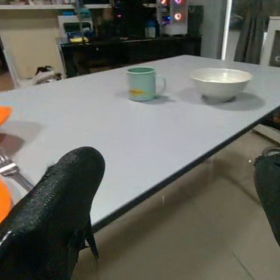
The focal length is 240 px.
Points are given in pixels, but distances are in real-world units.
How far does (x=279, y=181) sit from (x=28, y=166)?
389 millimetres

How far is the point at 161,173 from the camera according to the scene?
35.1 cm

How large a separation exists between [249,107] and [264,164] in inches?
20.82

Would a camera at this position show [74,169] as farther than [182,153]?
No

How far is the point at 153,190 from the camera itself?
0.329m

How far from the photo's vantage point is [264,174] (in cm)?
8.7

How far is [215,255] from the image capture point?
91.7 centimetres

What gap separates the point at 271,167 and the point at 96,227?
24.2 cm

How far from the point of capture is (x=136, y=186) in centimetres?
32.8

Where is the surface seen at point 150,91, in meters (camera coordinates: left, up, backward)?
(-0.027, 0.127, -0.626)

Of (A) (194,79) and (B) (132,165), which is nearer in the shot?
(B) (132,165)

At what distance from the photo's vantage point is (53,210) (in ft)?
0.207

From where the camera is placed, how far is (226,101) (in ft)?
1.984

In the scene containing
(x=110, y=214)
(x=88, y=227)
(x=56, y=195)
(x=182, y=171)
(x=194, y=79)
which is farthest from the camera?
(x=194, y=79)

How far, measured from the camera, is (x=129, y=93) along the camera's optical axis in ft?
2.105

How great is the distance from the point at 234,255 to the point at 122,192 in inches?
31.70

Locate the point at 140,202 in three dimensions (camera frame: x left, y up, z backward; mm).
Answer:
(0, -83, -318)
